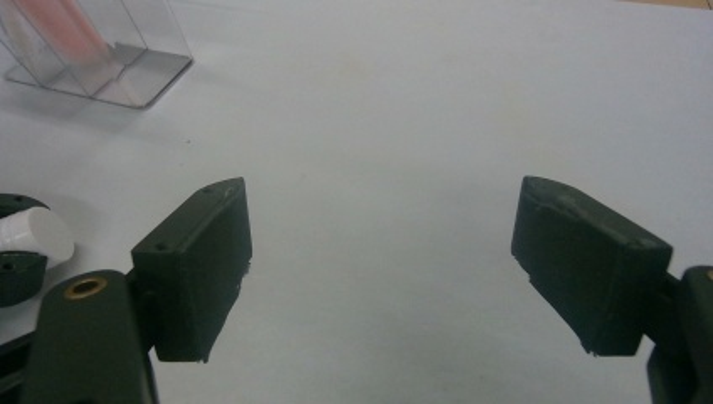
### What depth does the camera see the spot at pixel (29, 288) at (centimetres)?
about 14.9 centimetres

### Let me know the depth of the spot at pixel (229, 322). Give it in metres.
about 0.150 metres

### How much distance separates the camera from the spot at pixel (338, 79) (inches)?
about 9.4 inches

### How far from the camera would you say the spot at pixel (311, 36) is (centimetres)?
about 27.0 centimetres

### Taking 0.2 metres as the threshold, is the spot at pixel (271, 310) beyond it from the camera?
no

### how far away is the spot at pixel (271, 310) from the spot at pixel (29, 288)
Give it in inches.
about 3.9 inches

